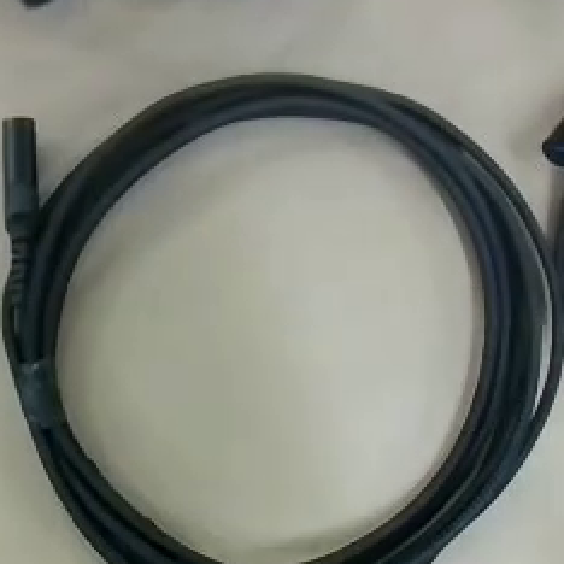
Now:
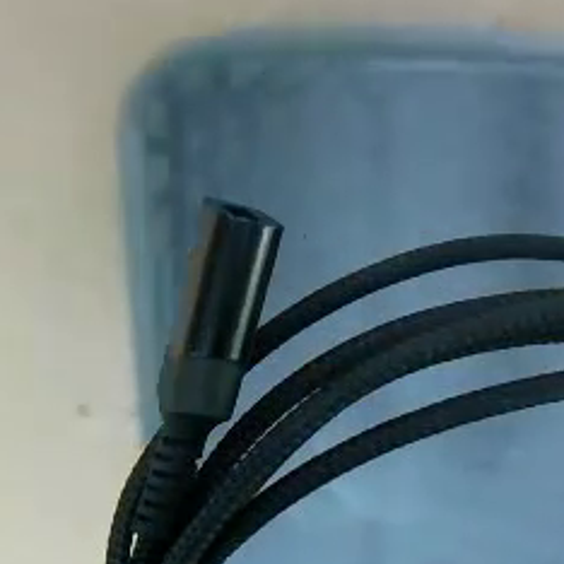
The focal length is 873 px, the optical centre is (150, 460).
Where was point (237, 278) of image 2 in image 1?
moved
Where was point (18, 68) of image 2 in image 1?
out of view
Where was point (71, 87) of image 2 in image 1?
out of view
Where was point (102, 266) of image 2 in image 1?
out of view
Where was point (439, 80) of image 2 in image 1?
out of view
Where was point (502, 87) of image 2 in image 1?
out of view
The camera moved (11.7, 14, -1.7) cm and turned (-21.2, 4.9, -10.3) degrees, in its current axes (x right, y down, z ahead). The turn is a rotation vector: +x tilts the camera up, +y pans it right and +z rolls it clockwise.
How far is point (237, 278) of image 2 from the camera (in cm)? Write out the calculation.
Same point in image 1: it moved, so can't triangulate
Depth ≈ 11.8 cm
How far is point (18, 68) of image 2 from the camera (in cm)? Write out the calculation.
Same point in image 1: out of view, so can't triangulate
Depth ≈ 30.8 cm
